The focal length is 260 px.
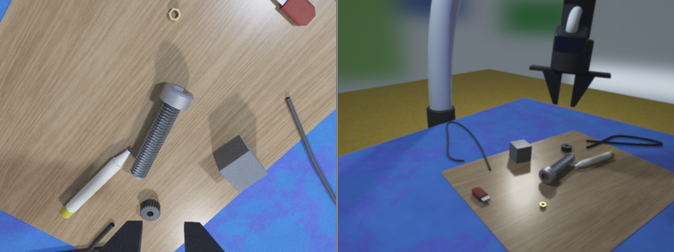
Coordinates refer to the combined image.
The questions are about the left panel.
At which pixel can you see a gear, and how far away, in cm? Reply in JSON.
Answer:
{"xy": [150, 210], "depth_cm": 30.7}

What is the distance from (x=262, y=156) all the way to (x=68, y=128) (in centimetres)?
22.0

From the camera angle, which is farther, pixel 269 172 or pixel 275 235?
pixel 275 235

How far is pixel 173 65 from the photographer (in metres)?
0.25

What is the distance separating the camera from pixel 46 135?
278 mm

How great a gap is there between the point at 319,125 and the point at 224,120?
10.5 cm

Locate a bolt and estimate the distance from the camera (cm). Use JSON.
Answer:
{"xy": [161, 127], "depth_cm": 25.1}

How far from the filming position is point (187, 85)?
0.26 m

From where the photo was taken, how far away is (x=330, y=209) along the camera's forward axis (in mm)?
331

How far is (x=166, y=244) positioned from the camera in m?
0.35

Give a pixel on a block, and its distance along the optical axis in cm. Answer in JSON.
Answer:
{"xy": [239, 164], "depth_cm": 25.6}

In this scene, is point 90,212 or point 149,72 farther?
point 90,212

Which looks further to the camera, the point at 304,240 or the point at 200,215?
the point at 304,240

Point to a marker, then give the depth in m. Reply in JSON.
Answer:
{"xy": [95, 184], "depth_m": 0.289}

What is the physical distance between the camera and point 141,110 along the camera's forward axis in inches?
10.58

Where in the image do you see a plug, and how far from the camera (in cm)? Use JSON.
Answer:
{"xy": [298, 10], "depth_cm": 22.4}

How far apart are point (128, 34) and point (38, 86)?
10.5 cm

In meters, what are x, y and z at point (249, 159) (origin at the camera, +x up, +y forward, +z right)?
(-0.033, 0.253, 0.082)

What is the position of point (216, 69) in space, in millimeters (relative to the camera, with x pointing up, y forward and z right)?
(56, 253, 48)

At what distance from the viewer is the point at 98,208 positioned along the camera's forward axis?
32.0cm

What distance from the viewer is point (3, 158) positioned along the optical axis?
288mm

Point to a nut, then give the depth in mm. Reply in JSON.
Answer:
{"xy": [178, 15], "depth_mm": 228}

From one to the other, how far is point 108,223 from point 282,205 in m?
0.23
